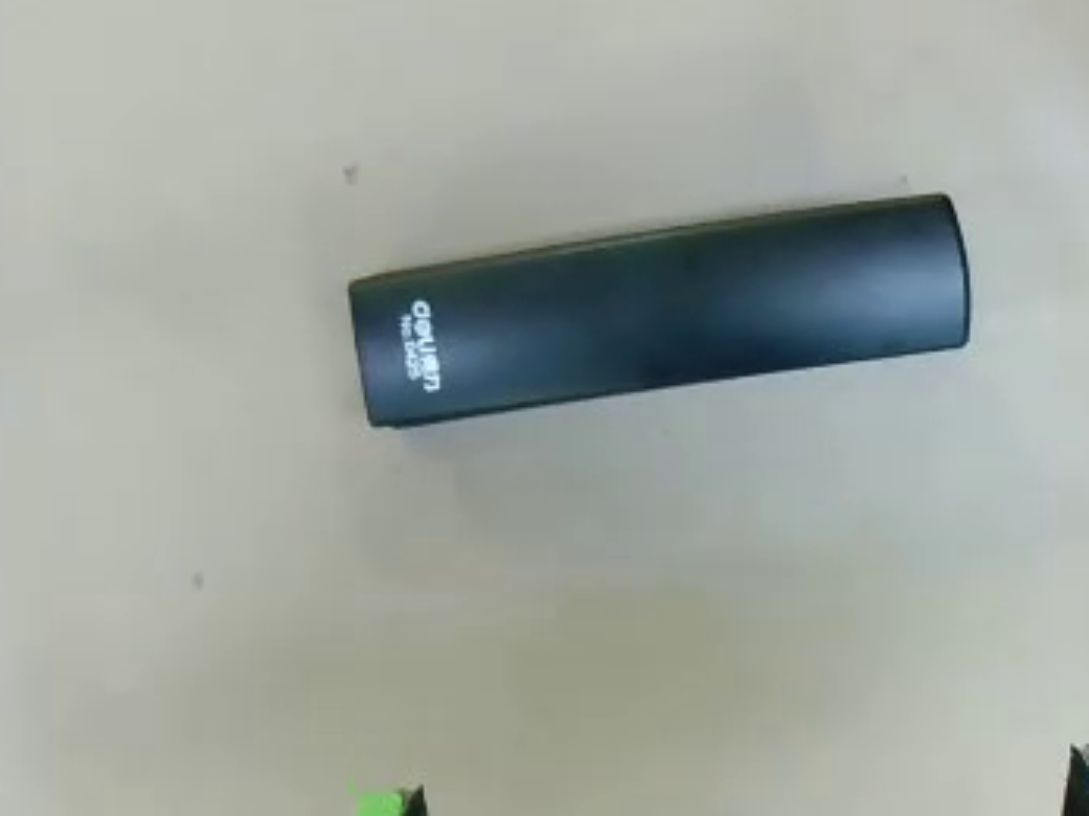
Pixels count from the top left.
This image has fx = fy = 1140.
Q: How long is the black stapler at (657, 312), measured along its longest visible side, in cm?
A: 11.1 cm
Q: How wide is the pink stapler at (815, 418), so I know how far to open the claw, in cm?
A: pink stapler not found
